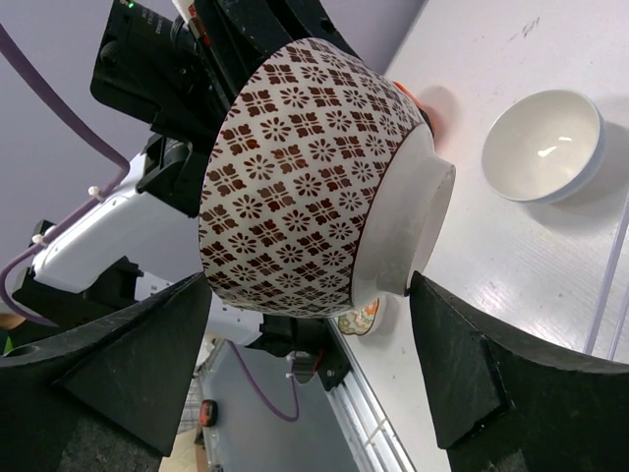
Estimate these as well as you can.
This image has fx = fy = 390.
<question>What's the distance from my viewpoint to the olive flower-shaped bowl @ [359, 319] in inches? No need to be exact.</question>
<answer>23 in.</answer>
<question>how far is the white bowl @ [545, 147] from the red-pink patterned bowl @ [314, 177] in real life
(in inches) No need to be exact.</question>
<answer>16 in.</answer>
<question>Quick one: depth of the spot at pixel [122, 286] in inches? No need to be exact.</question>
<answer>19 in.</answer>
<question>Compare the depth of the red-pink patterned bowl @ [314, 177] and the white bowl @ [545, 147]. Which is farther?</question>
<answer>The white bowl.</answer>
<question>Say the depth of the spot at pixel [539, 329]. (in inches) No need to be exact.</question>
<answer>16 in.</answer>
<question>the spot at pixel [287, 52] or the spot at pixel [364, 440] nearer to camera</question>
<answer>The spot at pixel [287, 52].</answer>
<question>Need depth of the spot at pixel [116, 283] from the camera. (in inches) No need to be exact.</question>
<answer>19 in.</answer>
